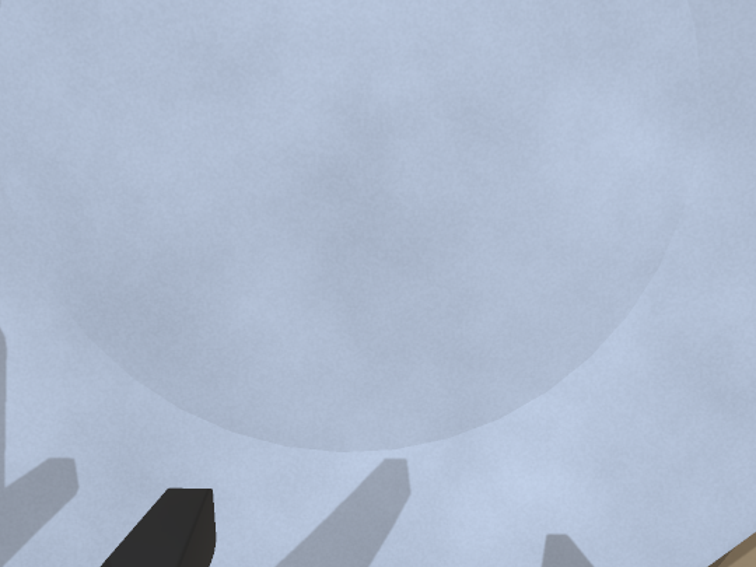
lateral correction for the plate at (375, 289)	Left.
the plate offset from the fingertips along pointing direction	4.4 inches.
point (266, 105) left/right from fingers	Left: 1.7 inches.
